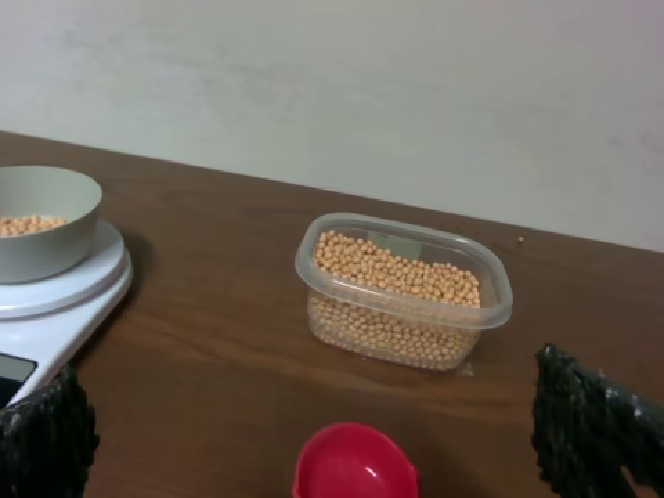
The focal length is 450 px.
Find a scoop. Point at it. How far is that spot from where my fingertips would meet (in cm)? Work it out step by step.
Where the fingertips would meet: pixel (299, 411), depth ≈ 9.5 cm
Scoop: pixel (352, 465), depth ≈ 25.3 cm
Ahead = object depth − fingertip depth = 25.3 − 9.5 = 15.8 cm
Right of the fingertips ≈ 3.0 cm
Down from the fingertips ≈ 8.9 cm
Straight-line distance = √(ahead² + right² + down²) = √(15.8² + 3.0² + 8.9²) = 18.4 cm
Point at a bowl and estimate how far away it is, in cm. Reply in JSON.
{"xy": [14, 191], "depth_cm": 37.0}
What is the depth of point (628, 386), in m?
0.36
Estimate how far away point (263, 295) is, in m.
0.40
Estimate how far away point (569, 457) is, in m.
0.08
